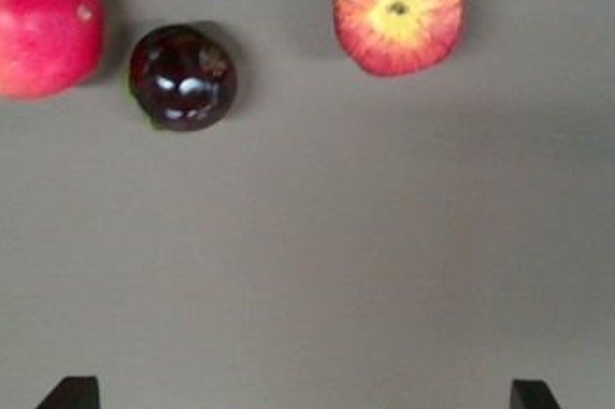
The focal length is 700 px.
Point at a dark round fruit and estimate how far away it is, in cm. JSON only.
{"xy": [181, 74], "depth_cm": 37.1}
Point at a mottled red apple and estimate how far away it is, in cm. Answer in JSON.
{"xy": [25, 18], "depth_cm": 34.9}
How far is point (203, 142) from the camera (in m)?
0.438
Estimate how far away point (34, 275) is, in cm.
47.6
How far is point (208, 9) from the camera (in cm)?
40.9
